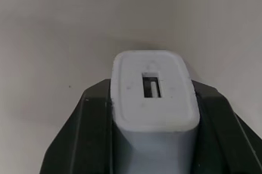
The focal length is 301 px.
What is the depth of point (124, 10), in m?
0.097
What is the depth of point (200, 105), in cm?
7.7
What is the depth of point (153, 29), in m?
0.099
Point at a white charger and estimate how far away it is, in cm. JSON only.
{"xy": [153, 132], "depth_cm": 7.0}
